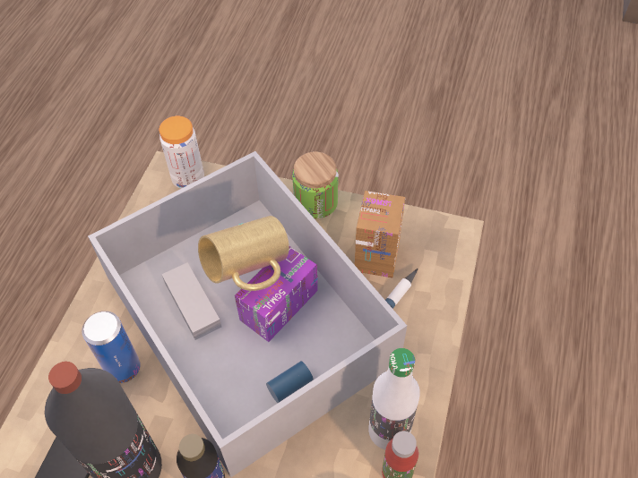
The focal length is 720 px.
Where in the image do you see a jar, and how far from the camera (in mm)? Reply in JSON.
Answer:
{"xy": [181, 150], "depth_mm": 1207}

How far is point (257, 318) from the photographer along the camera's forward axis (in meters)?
1.072

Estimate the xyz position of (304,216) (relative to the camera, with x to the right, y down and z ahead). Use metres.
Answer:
(-0.023, -0.036, 1.112)

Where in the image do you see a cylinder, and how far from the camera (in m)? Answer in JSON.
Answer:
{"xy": [289, 381], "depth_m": 1.039}

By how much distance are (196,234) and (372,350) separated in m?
0.412

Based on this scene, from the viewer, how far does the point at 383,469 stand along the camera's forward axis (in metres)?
0.979

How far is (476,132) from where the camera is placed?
2232 mm

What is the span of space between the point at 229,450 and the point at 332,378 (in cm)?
16.3

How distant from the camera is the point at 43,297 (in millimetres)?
1907

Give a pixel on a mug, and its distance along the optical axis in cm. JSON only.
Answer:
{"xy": [244, 251], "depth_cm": 102.1}

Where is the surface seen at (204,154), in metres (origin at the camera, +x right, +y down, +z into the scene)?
(-0.351, -0.260, 2.194)

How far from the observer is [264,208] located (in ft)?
4.151

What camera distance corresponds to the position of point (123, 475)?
0.906 m

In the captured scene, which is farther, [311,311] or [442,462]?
[442,462]

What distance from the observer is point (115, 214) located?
2.065m

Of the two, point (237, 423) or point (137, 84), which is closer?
point (237, 423)

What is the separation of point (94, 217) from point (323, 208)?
105.8cm

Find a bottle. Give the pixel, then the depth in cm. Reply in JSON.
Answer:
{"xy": [200, 465], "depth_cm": 89.7}

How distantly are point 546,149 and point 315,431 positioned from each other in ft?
4.785

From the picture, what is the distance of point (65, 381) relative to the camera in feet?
2.455
